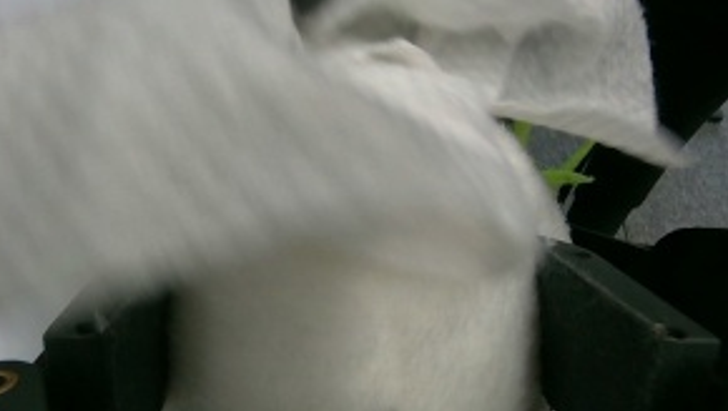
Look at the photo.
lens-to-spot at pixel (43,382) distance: 6 centimeters
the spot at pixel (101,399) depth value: 6 centimeters
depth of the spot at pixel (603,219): 53 centimeters
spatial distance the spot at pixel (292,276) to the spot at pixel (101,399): 3 centimeters
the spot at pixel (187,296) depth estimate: 8 centimeters
